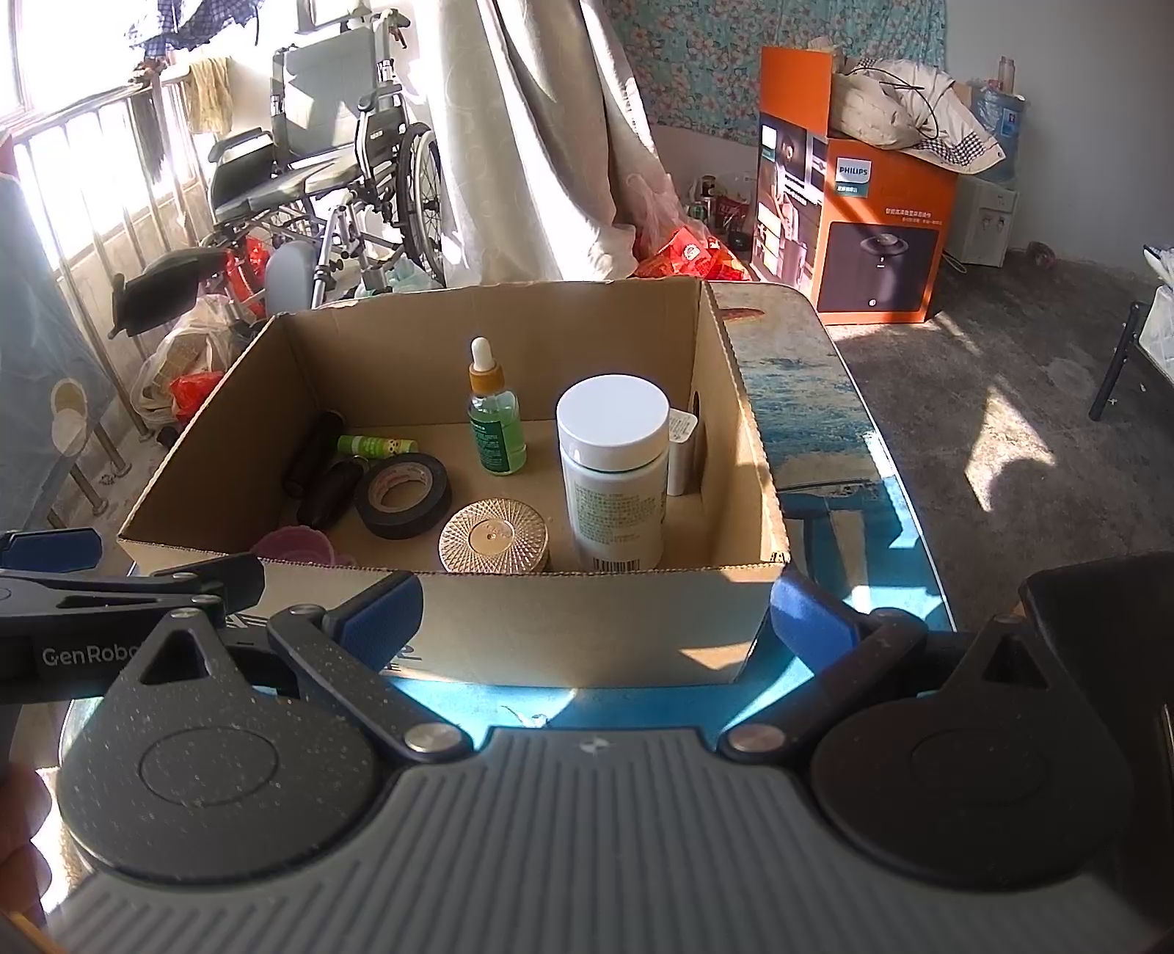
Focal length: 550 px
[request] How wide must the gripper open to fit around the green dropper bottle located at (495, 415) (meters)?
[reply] Around 0.032 m, I'd say.
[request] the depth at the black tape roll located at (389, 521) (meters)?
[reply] Maybe 0.334 m.
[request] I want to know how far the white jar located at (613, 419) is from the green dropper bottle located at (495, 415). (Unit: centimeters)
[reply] Straight line: 12.0 cm.
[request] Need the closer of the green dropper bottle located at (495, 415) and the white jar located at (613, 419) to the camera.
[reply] The nearer one is the white jar.
